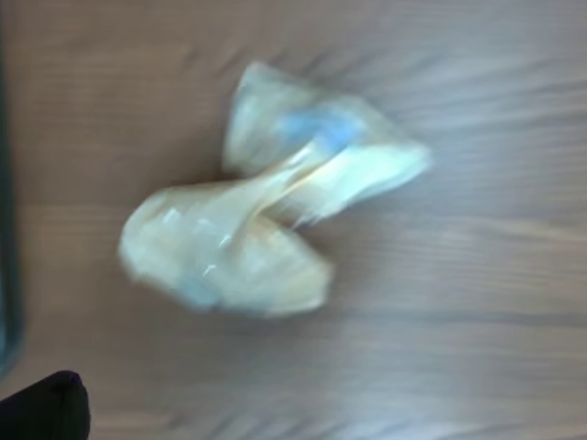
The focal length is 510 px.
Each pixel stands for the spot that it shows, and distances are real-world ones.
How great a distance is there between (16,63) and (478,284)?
0.374 meters

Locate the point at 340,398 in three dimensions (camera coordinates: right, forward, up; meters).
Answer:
(0.037, 0.397, -0.139)

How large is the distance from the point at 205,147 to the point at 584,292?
0.305 meters

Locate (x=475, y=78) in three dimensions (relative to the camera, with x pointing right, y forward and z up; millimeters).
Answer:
(132, 358, 103)

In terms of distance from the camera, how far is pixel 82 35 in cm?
38.1

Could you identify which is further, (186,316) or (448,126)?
(186,316)

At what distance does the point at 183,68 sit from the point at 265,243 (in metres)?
0.149

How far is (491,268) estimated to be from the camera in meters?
0.374

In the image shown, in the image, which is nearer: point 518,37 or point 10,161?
point 518,37

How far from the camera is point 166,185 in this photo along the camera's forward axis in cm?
38.9

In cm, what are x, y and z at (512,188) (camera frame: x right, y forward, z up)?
(16.2, 36.5, 2.4)

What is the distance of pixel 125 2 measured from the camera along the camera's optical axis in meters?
0.375

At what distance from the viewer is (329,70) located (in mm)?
367

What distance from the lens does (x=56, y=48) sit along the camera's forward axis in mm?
383

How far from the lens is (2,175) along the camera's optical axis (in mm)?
383

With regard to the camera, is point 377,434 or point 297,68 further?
point 377,434

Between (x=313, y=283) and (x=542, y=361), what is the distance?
19.5 centimetres

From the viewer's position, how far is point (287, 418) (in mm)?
403

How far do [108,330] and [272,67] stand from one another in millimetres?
234

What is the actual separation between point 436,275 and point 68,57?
31.0 centimetres

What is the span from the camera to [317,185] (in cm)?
31.5
